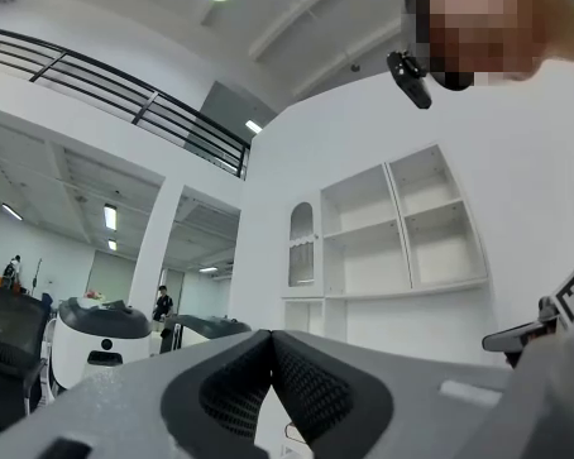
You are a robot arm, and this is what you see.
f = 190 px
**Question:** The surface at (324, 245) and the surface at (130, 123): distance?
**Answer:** about 228.9 cm

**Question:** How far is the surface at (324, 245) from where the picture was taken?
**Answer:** about 102.4 cm

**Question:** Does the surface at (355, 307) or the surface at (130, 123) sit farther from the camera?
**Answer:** the surface at (130, 123)

